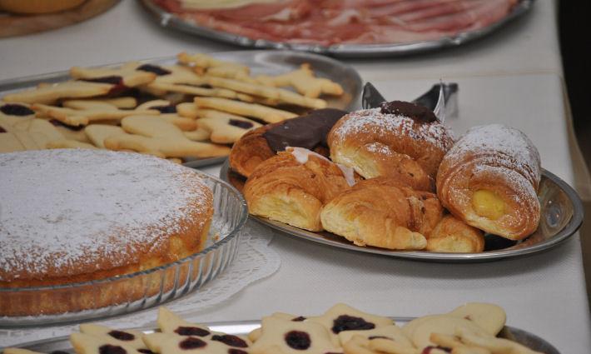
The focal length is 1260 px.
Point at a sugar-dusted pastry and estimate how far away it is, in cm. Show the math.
Position in the image: (391, 142)
Opposite edges: (328, 137), (449, 147)
Span in pixels = sqrt((449 - 328)^2 + (147 - 137)^2) = 121 px
True span ≈ 11.9 cm
Depth = focal length * true span / span in pixels = 1260 * 11.9 / 121 = 123.9 cm
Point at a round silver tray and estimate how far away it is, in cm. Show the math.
Position in the image: (542, 240)
Opposite edges: (252, 217), (579, 225)
Span in pixels = sqrt((579 - 252)^2 + (225 - 217)^2) = 327 px
True span ≈ 30.9 cm
Depth = focal length * true span / span in pixels = 1260 * 30.9 / 327 = 119.1 cm
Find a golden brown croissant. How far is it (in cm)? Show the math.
Position in the image: (383, 215)
Opposite edges: (320, 212), (441, 216)
Span in pixels = sqrt((441 - 320)^2 + (216 - 212)^2) = 121 px
True span ≈ 11.0 cm
Depth = focal length * true span / span in pixels = 1260 * 11.0 / 121 = 114.5 cm
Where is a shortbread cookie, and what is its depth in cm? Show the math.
Position in the image: (87, 113)
Opposite edges: (32, 108), (159, 113)
Span in pixels = sqrt((159 - 32)^2 + (113 - 108)^2) = 127 px
True span ≈ 14.9 cm
Depth = focal length * true span / span in pixels = 1260 * 14.9 / 127 = 147.8 cm
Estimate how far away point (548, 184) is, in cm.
126.1
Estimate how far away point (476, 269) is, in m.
1.164
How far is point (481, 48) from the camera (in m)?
1.815
